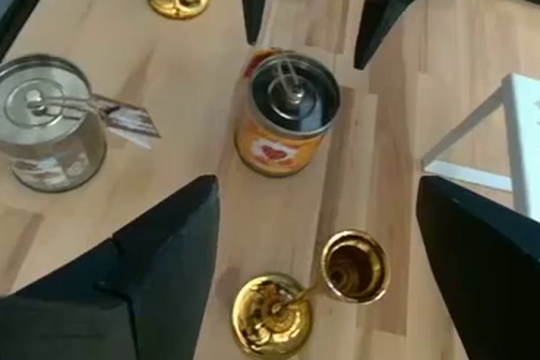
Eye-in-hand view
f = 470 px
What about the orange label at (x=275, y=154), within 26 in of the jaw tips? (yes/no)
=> yes
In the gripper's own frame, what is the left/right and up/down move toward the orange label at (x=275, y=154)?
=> 0.7 in left / 4.6 in down
